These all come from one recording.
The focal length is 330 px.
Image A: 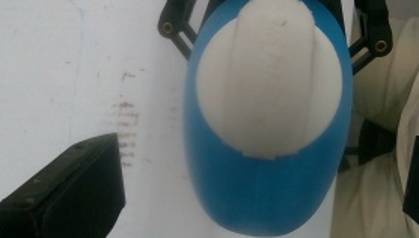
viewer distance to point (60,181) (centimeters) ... 7.1
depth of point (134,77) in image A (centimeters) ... 37.6
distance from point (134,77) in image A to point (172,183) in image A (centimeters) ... 12.6
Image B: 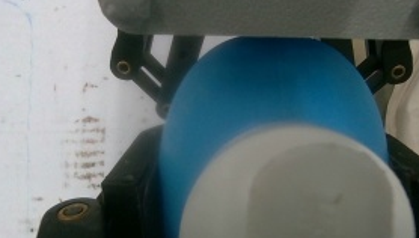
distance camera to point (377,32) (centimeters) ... 6.4
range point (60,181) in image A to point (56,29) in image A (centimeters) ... 37.1
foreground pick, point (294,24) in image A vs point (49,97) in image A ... point (294,24) in image A
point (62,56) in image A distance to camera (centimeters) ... 38.9
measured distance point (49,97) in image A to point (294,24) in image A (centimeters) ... 36.7
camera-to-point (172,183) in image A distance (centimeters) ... 36.4
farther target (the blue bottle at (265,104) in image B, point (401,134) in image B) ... point (401,134) in image B
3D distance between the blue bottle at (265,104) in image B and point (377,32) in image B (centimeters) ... 2.7
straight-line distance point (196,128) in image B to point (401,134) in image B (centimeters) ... 40.0
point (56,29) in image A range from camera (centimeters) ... 39.2
